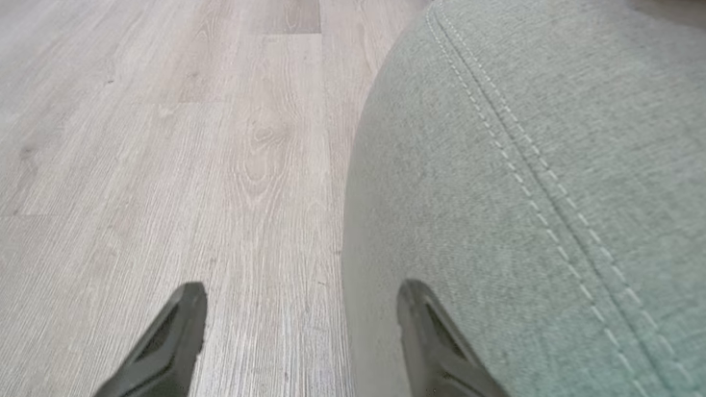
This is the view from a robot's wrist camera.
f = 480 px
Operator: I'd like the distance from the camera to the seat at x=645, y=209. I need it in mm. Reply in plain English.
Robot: From the viewpoint of this photo, the seat at x=645, y=209 is 153 mm away.
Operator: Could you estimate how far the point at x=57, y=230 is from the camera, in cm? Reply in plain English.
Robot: Along the camera's viewing axis, the point at x=57, y=230 is 61.2 cm out.
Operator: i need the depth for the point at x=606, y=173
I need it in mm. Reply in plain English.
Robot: The range from the camera to the point at x=606, y=173 is 169 mm.
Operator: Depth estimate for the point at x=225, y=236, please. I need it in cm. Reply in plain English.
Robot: The point at x=225, y=236 sits 61.7 cm from the camera.
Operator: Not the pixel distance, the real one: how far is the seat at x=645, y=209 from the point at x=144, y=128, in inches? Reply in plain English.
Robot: The 3D distance between the seat at x=645, y=209 and the point at x=144, y=128 comes to 31.6 in.
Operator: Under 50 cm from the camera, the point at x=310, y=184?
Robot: no
